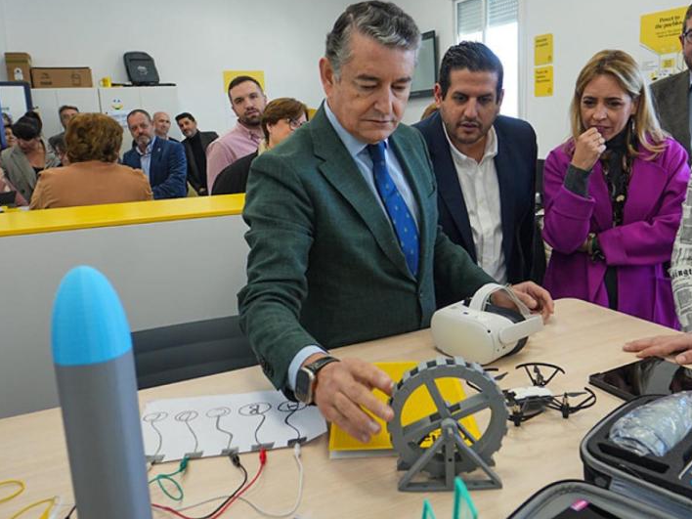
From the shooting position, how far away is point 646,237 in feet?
6.10

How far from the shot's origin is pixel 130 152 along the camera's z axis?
583cm

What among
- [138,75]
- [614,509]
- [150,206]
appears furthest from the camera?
[138,75]

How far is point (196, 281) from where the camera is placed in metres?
2.17

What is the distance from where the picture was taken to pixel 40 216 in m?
2.12

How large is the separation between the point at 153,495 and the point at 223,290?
1.35 m

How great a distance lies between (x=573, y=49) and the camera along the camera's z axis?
17.3ft

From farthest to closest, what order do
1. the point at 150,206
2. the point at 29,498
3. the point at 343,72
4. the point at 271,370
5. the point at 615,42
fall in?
the point at 615,42 > the point at 150,206 > the point at 343,72 > the point at 271,370 > the point at 29,498

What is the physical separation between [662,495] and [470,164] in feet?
4.53

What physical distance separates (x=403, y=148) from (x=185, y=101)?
6.91 meters

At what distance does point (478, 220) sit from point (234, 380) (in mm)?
999

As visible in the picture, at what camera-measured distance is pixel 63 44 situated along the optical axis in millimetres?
7295

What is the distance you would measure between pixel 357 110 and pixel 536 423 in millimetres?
710

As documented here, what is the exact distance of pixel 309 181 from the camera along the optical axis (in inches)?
50.3

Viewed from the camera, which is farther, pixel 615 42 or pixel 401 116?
pixel 615 42

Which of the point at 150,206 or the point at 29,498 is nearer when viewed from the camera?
the point at 29,498

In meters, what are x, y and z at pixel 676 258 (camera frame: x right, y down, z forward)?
(0.94, 0.00, 1.72)

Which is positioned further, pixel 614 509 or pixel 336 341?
pixel 336 341

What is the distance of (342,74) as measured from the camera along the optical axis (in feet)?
4.26

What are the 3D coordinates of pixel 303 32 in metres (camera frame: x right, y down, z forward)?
(-0.57, -3.05, 8.35)

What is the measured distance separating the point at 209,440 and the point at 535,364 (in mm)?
638

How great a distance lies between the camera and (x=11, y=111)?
266 inches

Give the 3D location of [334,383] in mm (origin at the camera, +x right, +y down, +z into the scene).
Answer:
(-16, 178, 896)
